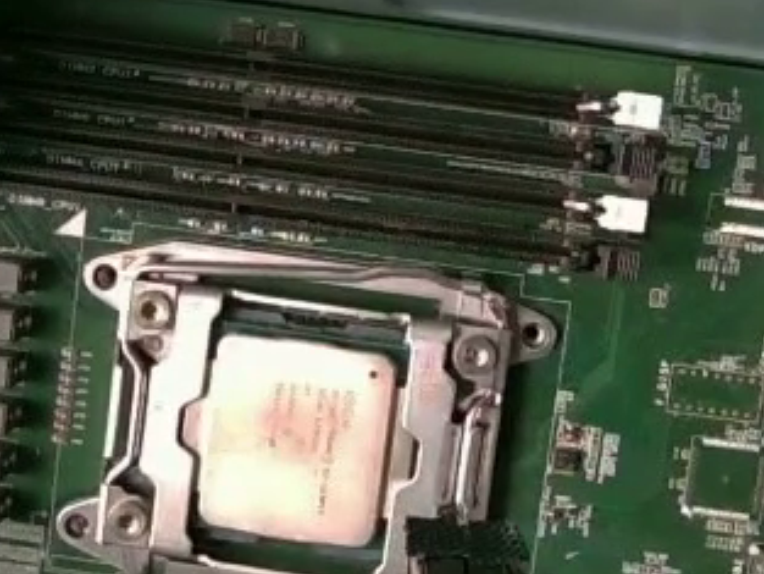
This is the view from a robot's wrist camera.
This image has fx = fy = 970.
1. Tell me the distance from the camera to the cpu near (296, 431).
roughly 0.204 m
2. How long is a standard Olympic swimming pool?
A standard Olympic swimming pool is 50 metres long.
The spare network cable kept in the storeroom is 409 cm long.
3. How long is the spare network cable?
The spare network cable is 409 cm long.
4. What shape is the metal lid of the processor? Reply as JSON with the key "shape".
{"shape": "roughly square with rounded corners"}
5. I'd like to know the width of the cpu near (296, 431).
roughly 0.043 m
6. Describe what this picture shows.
A green circuit board with a processor held in a silvery metal socket frame, next to a row of long dark memory slots.
